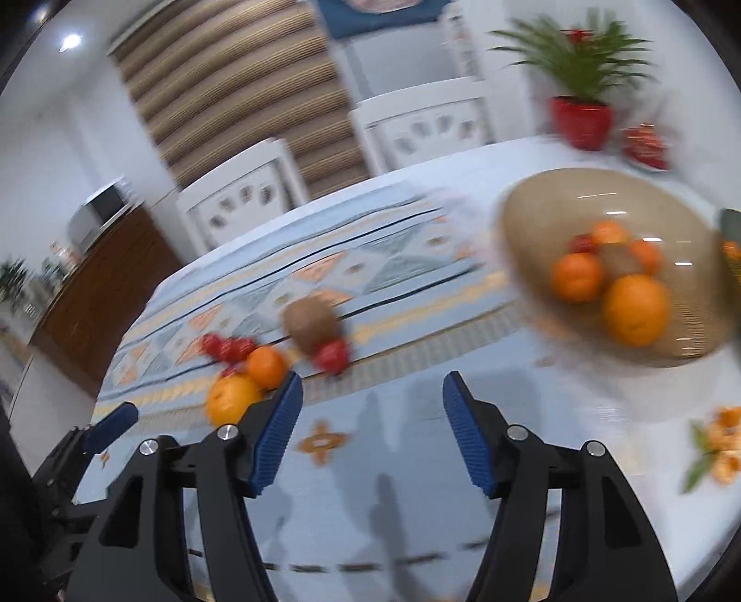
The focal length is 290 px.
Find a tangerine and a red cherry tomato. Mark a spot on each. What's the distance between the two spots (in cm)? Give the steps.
Tangerine: at (577, 274), depth ~ 19.5 cm
Red cherry tomato: at (333, 358), depth ~ 23.7 cm
Gap across the image ~ 21.8 cm
Depth gap = 23.7 - 19.5 = 4.2 cm
Total distance = sqrt(gap across the image**2 + depth gap**2) = sqrt(21.8**2 + 4.2**2) = 22.2 cm
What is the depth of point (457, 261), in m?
0.293
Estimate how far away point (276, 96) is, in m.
1.301
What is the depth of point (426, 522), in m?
0.141
